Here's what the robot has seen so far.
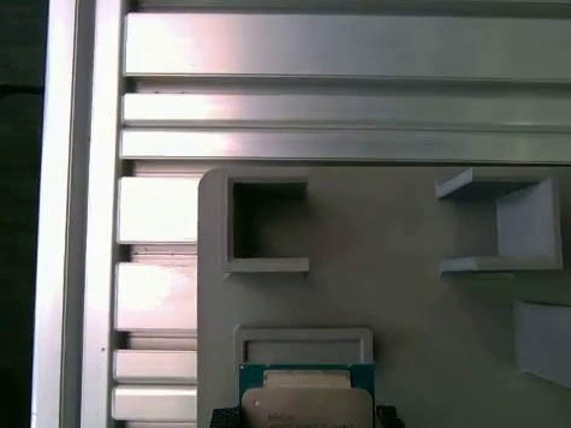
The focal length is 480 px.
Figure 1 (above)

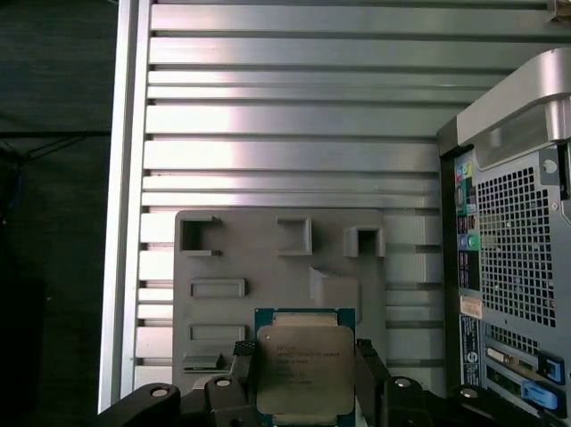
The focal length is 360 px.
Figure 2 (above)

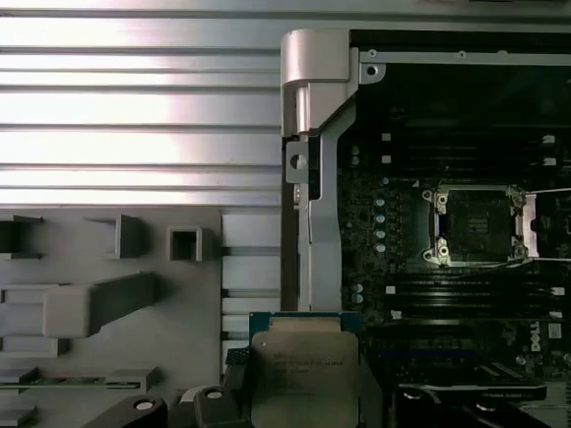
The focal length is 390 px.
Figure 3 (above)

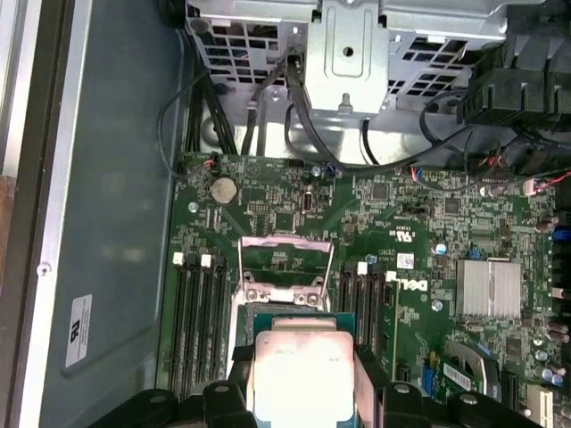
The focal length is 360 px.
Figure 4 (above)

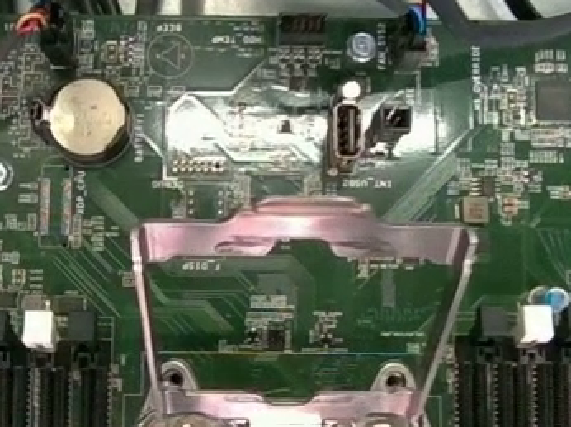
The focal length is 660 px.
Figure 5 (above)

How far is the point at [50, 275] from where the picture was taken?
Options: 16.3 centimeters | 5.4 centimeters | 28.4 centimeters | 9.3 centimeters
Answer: 16.3 centimeters
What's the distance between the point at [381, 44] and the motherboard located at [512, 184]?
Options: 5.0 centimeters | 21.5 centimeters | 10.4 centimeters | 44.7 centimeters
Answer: 5.0 centimeters
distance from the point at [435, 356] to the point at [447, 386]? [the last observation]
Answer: 0.8 centimeters.
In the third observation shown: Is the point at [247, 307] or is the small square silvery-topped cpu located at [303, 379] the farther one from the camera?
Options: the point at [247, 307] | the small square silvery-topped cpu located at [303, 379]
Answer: the point at [247, 307]
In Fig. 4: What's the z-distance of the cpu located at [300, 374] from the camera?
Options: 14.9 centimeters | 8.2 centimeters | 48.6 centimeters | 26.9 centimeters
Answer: 14.9 centimeters
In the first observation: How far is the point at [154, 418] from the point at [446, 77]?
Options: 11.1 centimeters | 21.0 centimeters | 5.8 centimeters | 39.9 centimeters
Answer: 21.0 centimeters
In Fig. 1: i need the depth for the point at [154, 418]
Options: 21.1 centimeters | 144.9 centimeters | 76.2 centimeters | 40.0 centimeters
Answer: 21.1 centimeters
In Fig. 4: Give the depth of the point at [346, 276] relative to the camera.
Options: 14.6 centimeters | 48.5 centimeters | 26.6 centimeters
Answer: 26.6 centimeters
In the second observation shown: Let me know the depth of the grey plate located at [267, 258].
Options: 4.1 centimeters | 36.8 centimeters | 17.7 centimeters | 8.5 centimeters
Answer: 36.8 centimeters
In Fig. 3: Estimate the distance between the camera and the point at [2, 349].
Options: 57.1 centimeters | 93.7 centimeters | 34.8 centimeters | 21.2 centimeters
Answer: 34.8 centimeters
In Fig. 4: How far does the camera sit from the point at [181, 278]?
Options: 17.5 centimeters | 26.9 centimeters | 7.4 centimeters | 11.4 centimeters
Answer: 26.9 centimeters
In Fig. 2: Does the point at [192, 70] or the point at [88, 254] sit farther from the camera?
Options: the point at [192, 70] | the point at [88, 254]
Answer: the point at [88, 254]
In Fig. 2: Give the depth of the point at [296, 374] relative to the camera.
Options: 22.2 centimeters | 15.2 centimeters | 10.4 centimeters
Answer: 15.2 centimeters
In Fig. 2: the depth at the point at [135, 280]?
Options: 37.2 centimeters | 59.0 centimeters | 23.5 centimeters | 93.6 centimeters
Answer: 37.2 centimeters
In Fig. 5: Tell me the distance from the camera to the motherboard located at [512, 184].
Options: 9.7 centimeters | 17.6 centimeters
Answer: 17.6 centimeters
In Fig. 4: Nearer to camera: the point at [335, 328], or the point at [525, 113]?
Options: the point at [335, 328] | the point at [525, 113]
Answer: the point at [335, 328]
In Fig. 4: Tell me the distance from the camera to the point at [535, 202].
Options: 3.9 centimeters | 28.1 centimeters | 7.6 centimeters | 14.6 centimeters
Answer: 28.1 centimeters
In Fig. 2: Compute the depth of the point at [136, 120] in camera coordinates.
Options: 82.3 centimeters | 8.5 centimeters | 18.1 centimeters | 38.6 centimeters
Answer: 38.6 centimeters
